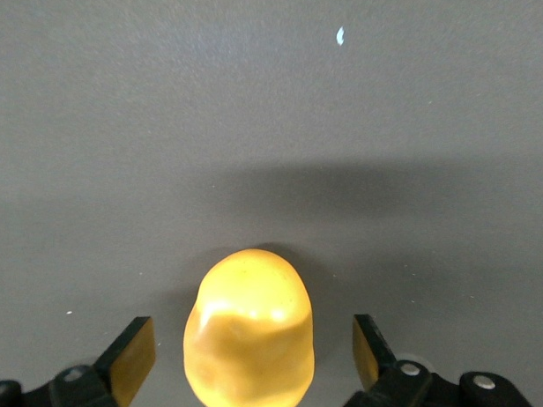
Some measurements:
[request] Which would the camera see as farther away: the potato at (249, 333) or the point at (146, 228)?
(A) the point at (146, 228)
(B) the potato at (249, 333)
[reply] A
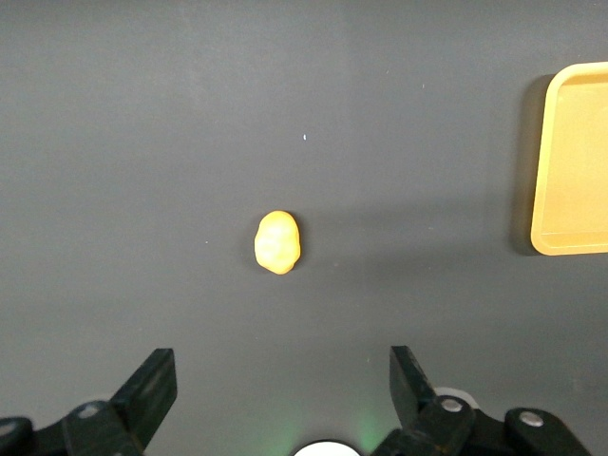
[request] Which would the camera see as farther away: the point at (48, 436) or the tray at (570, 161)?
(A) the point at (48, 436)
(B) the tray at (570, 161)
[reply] B
